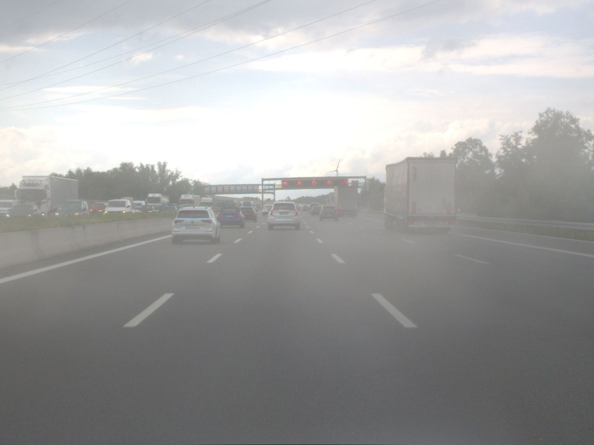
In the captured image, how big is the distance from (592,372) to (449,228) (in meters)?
53.2

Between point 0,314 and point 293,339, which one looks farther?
point 0,314

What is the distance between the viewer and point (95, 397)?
10096 mm

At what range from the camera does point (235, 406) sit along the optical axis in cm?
976

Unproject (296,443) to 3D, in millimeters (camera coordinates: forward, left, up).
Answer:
(8206, 2, -1416)

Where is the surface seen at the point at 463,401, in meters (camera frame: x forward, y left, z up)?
(9.95, -1.30, -1.39)

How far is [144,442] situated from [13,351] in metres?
5.37

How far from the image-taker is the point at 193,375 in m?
11.5

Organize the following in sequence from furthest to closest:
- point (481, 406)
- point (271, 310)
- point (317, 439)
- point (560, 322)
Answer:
1. point (271, 310)
2. point (560, 322)
3. point (481, 406)
4. point (317, 439)

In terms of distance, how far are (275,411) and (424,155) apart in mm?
56254

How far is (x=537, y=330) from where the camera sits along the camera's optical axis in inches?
616

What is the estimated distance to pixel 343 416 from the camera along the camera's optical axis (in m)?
9.31

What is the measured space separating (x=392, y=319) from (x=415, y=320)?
354 mm

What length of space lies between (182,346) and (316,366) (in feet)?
6.70

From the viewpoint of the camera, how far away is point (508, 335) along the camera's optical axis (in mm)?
15095

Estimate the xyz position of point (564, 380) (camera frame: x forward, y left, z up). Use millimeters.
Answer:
(11470, -2406, -1413)

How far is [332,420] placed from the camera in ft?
29.9

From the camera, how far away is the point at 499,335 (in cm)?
1499

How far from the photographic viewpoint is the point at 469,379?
11319 mm

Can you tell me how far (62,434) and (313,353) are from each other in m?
4.93

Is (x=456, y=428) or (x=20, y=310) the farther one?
(x=20, y=310)

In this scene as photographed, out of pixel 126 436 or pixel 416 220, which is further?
pixel 416 220

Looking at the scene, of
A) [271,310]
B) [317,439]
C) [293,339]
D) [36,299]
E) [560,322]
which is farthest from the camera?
[36,299]
